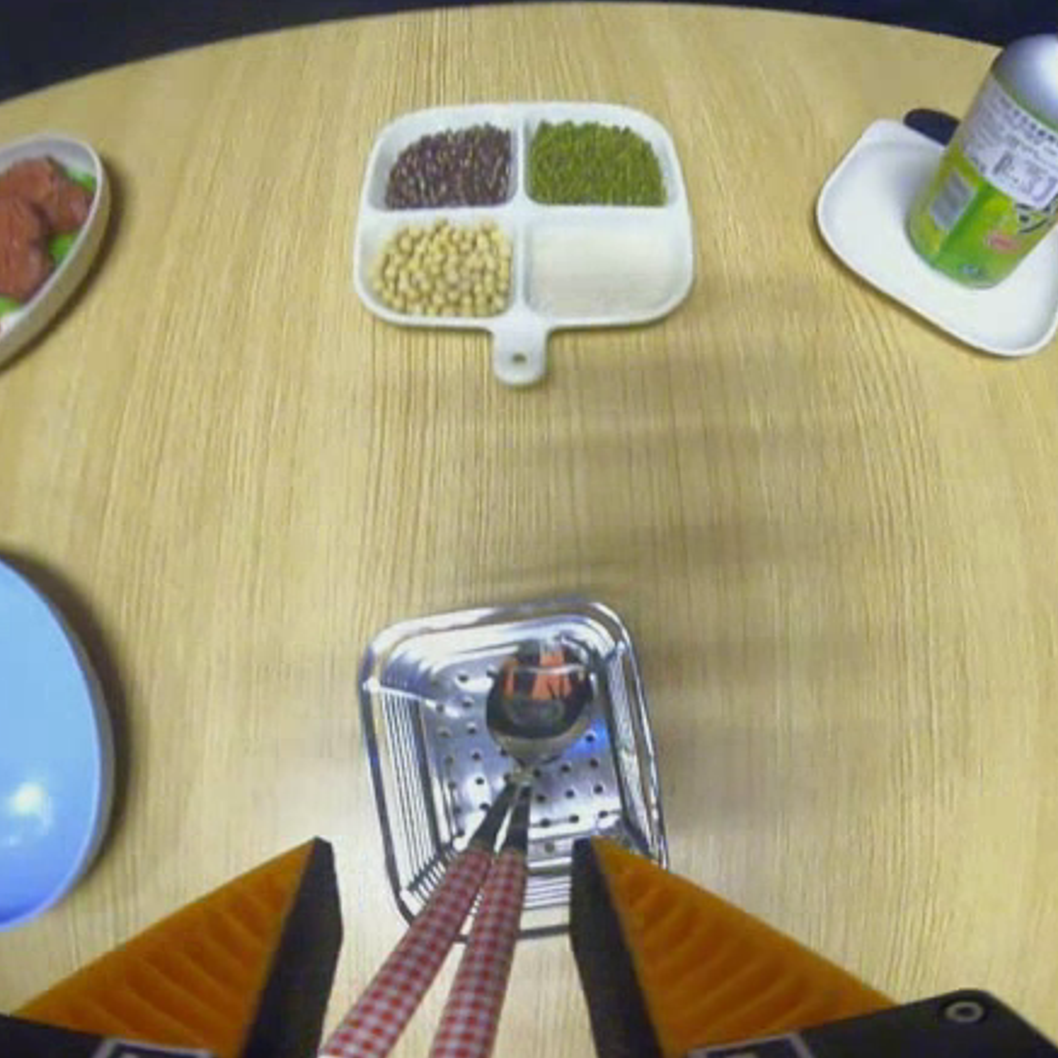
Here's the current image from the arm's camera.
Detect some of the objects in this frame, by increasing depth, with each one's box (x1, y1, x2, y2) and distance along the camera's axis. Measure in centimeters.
- silver metal tray: [358, 598, 666, 937]; 20.1 cm
- white divided dish: [351, 102, 695, 387]; 33.3 cm

